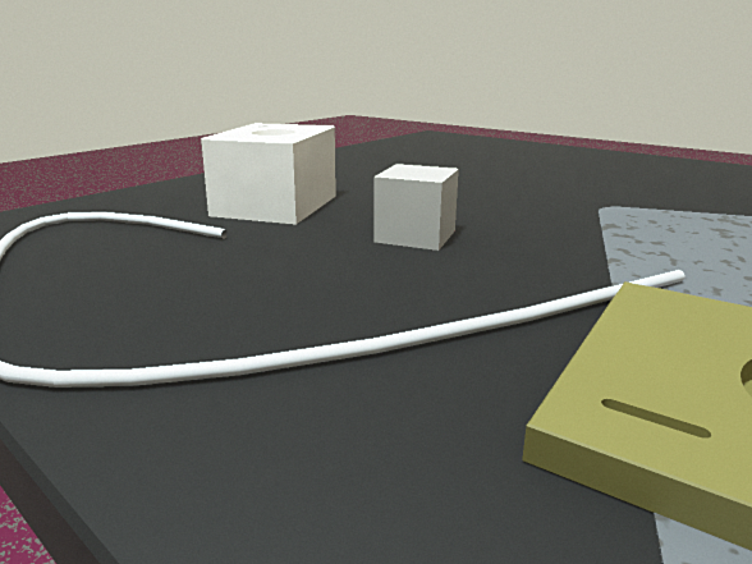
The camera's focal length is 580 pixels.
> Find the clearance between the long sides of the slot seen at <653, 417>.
0.5cm
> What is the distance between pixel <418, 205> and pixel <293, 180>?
7.7cm
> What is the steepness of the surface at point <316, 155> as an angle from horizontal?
90 deg
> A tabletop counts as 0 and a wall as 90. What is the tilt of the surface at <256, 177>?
90 deg
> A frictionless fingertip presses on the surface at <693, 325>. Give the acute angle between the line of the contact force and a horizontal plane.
90 deg
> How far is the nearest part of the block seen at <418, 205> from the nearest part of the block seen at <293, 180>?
5.2cm
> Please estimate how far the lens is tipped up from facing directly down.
67 deg
